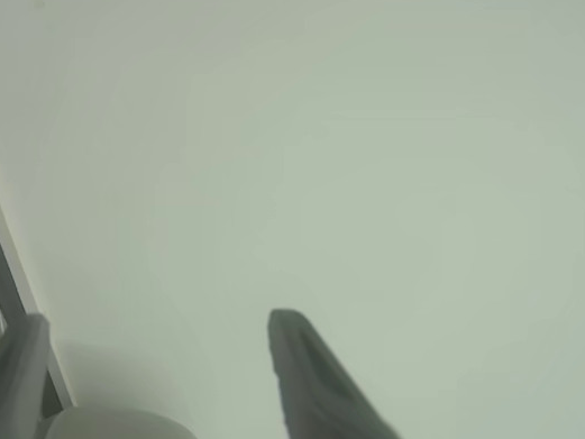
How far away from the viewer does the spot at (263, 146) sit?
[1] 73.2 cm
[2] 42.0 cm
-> [1] 73.2 cm
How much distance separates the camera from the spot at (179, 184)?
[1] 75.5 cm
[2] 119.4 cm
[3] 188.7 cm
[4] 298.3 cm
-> [1] 75.5 cm
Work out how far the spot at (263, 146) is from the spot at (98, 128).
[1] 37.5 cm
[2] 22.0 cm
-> [2] 22.0 cm
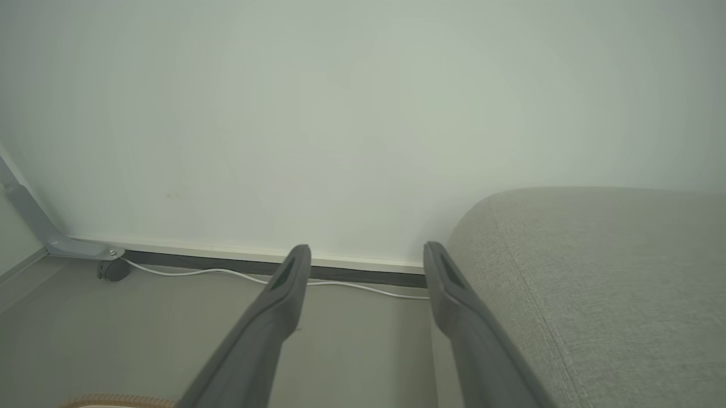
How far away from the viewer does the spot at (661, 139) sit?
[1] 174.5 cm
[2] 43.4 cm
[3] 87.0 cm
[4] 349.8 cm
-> [2] 43.4 cm
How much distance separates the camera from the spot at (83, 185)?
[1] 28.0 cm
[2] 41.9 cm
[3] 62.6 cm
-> [3] 62.6 cm
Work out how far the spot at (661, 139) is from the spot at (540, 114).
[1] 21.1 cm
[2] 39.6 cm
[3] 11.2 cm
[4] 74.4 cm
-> [1] 21.1 cm
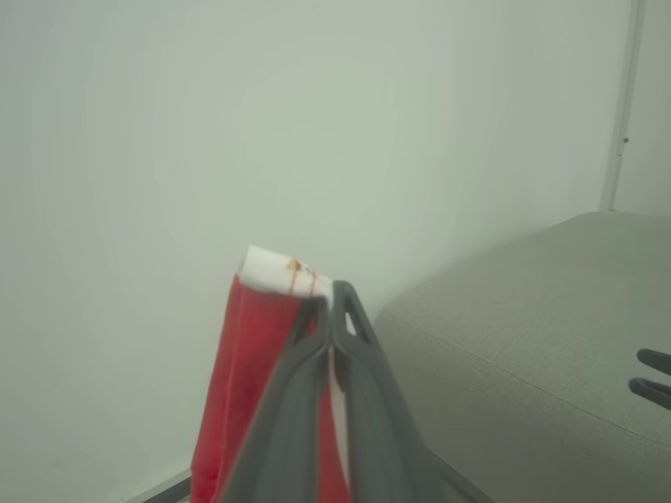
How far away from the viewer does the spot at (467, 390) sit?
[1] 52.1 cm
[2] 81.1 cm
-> [1] 52.1 cm
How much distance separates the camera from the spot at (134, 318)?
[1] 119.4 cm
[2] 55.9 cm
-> [2] 55.9 cm
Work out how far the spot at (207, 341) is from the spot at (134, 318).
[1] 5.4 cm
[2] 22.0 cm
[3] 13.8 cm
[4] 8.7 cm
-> [3] 13.8 cm
